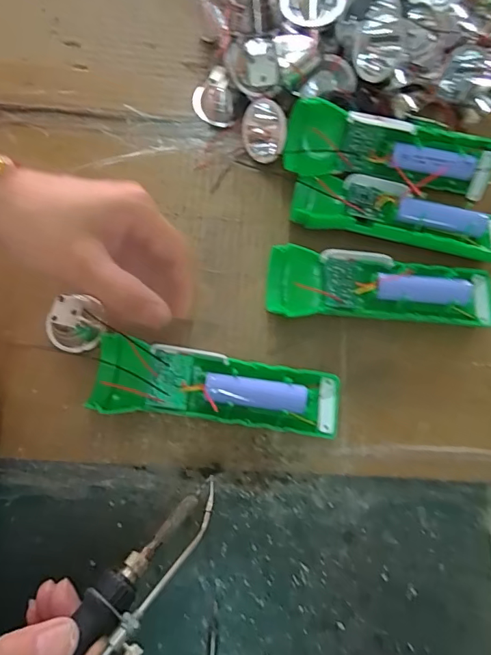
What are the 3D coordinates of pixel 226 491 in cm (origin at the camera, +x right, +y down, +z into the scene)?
(-1.2, 10.8, 29.9)

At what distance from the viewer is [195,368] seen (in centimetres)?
29.6

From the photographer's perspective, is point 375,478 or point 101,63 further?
point 101,63

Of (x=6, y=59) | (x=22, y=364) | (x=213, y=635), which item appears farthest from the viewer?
(x=6, y=59)

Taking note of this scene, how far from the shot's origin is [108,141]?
0.359 meters

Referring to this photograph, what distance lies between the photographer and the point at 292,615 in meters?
0.278

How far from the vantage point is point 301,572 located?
28.6cm

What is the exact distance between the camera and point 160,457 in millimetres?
300

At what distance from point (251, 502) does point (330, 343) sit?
0.395 feet

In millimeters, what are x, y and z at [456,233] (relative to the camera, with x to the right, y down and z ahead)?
(150, -67, 321)

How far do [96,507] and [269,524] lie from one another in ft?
0.372

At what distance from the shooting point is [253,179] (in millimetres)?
360

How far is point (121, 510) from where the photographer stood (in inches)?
11.64

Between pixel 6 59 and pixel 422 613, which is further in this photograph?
pixel 6 59

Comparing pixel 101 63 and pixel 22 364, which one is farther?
pixel 101 63

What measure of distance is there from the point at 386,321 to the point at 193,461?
0.167 meters

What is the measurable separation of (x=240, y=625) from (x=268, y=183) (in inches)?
12.19

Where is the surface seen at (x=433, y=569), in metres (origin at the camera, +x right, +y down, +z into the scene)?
(0.119, 0.153, 0.285)

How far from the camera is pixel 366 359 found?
31.7 centimetres

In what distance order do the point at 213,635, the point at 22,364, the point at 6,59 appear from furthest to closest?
the point at 6,59
the point at 22,364
the point at 213,635

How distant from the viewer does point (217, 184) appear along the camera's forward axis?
35.5 cm

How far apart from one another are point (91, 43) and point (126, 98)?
5.9 cm

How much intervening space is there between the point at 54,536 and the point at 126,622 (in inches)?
4.06
